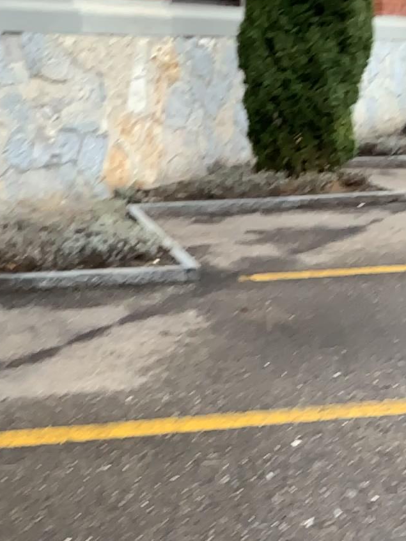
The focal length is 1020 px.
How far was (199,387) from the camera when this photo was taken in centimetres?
422

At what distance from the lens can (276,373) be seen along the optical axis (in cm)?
438

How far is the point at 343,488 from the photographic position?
3256 millimetres

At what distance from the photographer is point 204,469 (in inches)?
135
